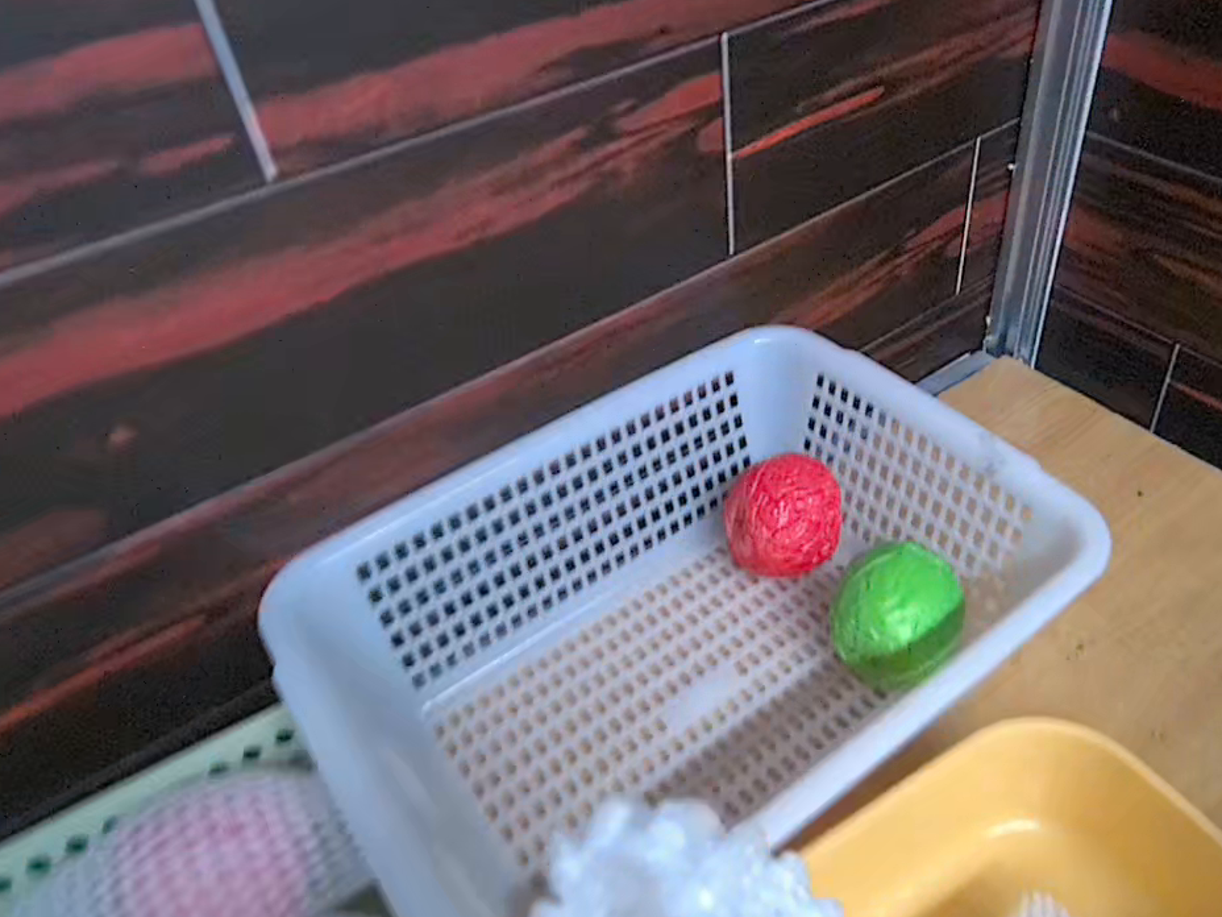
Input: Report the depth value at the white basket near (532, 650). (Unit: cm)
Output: 51.3 centimetres
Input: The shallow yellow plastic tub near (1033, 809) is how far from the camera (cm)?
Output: 41.8 centimetres
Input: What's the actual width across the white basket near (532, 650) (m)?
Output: 0.338 metres
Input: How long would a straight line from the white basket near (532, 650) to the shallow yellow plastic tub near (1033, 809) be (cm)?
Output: 27.9 centimetres
